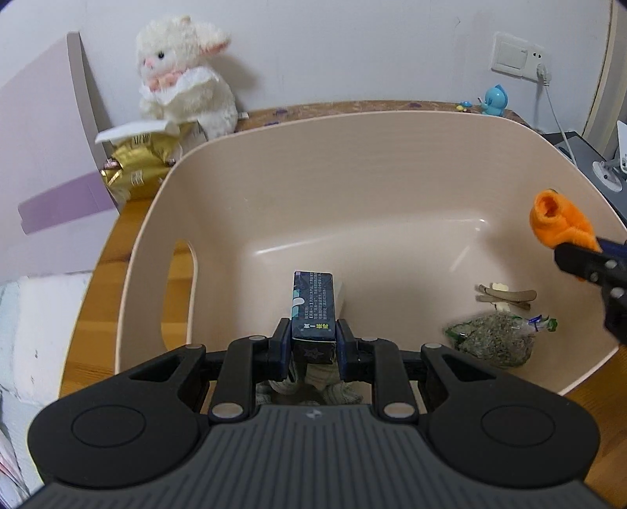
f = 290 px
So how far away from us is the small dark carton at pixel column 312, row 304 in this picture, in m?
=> Approx. 0.151 metres
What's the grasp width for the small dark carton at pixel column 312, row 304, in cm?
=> Approx. 2.1 centimetres
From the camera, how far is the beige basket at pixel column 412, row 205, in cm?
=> Approx. 26.5 centimetres
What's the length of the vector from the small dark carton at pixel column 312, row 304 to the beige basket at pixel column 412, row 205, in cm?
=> Approx. 16.4 centimetres
